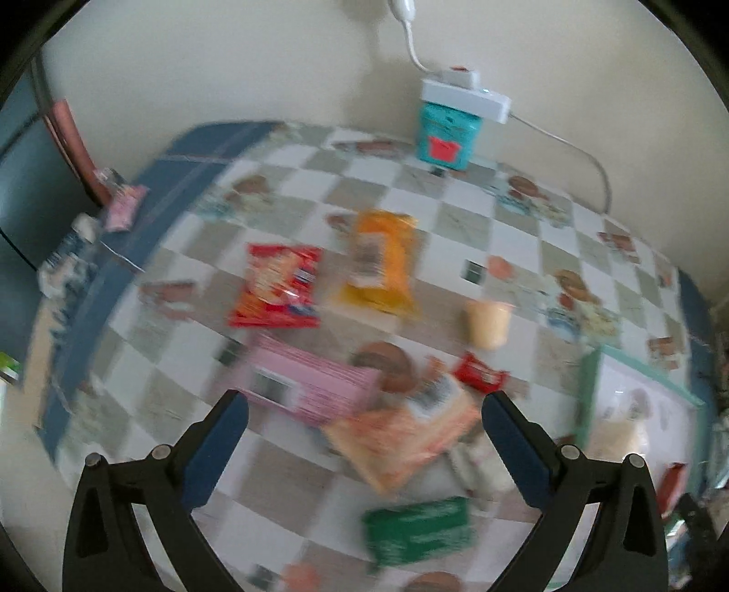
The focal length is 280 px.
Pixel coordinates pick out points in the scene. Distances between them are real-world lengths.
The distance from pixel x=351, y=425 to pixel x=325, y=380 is 4 cm.
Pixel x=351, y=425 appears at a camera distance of 17 cm.
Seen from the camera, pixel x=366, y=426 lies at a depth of 16 cm.
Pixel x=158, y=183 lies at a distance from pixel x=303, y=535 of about 55 cm.
